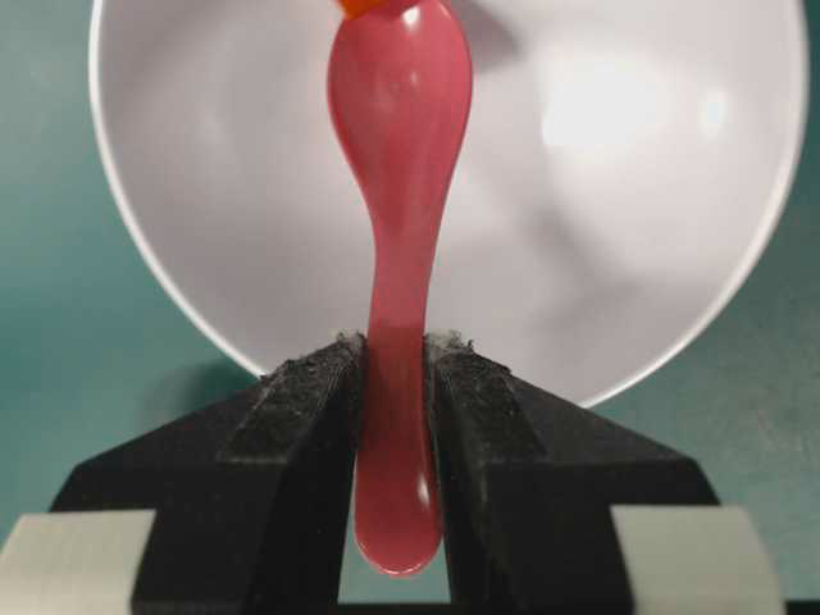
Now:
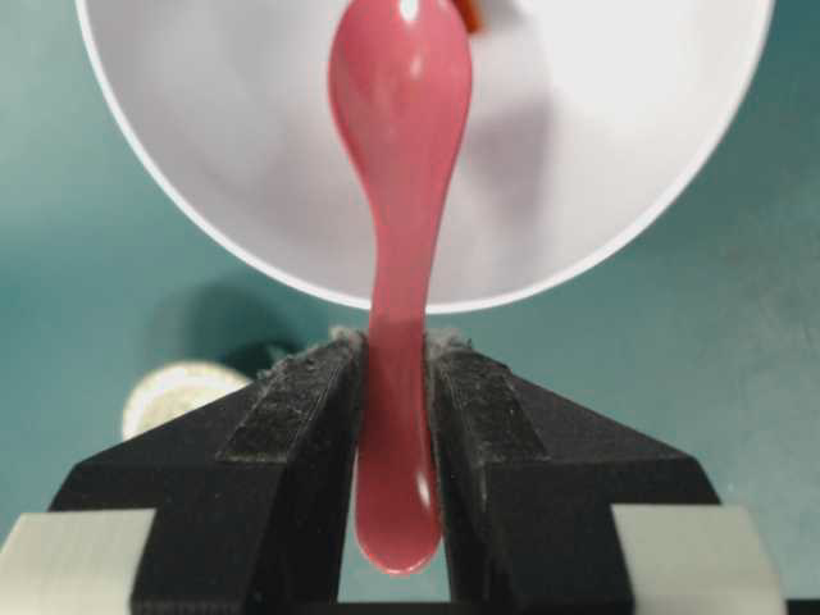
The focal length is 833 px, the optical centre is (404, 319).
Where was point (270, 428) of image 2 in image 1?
on the gripper
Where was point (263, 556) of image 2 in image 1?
on the gripper
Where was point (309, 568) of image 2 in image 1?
on the gripper
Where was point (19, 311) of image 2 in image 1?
[20, 379]
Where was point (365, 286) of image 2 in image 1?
hidden
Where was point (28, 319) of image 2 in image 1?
[29, 386]
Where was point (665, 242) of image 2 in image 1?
hidden
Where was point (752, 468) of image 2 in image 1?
hidden
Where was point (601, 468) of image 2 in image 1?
on the gripper
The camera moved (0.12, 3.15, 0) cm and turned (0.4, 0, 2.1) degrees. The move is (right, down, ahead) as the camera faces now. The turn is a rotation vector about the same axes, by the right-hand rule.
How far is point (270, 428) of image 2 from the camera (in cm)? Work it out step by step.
In image 1: it moves with the camera, so can't triangulate
Estimated depth ≈ 9.9 cm
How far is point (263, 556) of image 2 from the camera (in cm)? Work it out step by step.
In image 1: it moves with the camera, so can't triangulate
Estimated depth ≈ 7.7 cm
